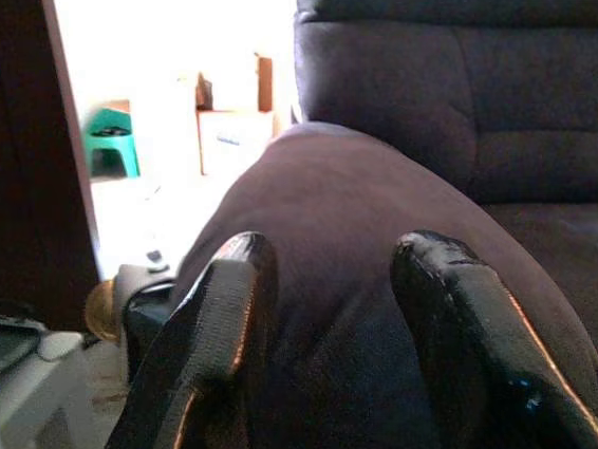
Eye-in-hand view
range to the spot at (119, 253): 38.0 in
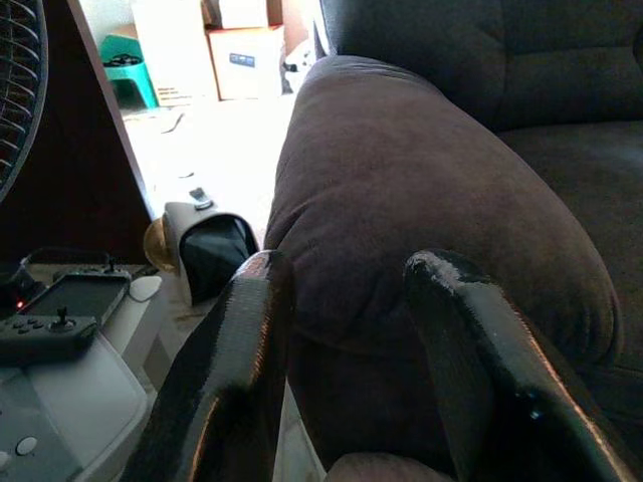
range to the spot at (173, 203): 38.0 in
